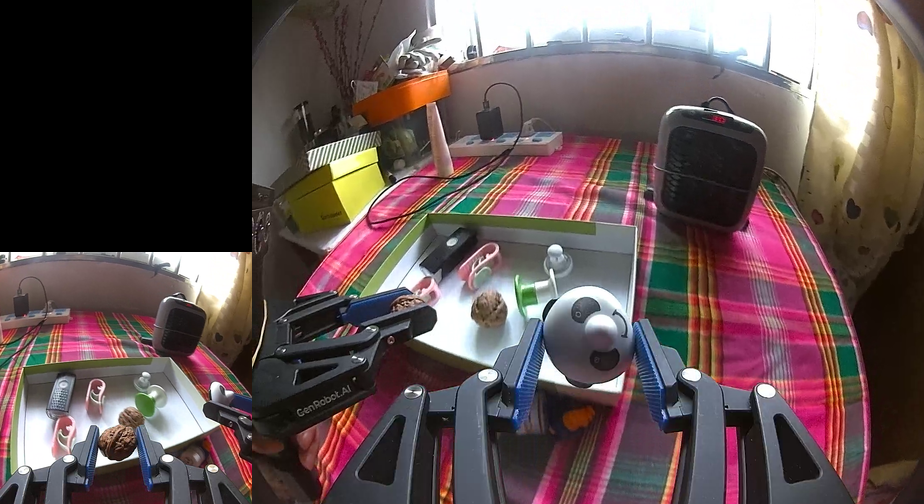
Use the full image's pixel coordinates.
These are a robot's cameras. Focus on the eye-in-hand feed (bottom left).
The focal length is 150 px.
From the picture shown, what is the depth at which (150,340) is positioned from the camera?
36.8 centimetres

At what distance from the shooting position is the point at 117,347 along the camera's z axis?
0.323m

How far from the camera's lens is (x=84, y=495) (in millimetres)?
109

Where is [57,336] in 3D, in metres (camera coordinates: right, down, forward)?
(-0.155, -0.099, 0.314)

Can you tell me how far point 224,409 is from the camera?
0.120 m

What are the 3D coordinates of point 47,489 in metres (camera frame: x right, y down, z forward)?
(-0.035, 0.050, 0.048)

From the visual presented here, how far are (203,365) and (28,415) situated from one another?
1.285ft

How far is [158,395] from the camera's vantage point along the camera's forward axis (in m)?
0.195

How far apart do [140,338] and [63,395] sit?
10.48 inches

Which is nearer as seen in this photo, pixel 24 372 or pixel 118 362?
pixel 24 372

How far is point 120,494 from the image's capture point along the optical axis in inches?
4.62

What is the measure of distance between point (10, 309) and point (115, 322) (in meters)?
0.405

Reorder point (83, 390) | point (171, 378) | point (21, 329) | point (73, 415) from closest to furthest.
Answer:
point (73, 415) → point (83, 390) → point (171, 378) → point (21, 329)

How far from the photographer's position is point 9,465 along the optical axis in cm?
10.6

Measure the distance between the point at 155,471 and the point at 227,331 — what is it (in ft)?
2.747

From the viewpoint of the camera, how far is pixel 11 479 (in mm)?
47

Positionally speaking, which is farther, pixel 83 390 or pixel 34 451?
pixel 83 390
